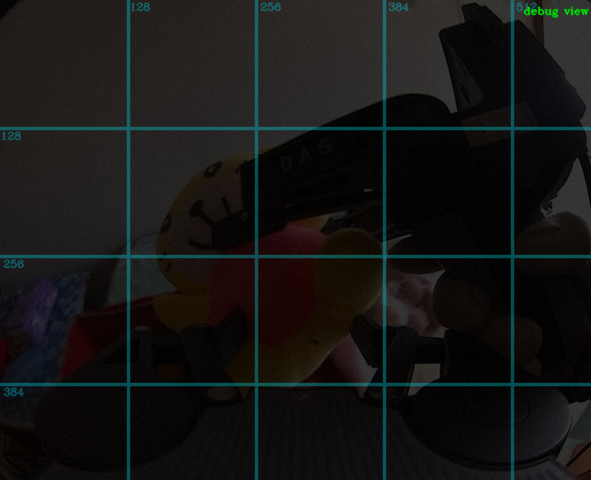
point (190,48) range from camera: 0.430 m
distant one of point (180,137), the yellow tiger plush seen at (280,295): point (180,137)
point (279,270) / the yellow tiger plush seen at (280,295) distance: 0.012 m
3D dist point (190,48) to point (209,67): 0.063 m
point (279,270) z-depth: 0.134 m
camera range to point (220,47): 0.451 m
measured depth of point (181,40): 0.410 m
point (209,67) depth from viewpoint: 0.470 m
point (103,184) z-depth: 0.509 m
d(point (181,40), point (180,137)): 0.226 m
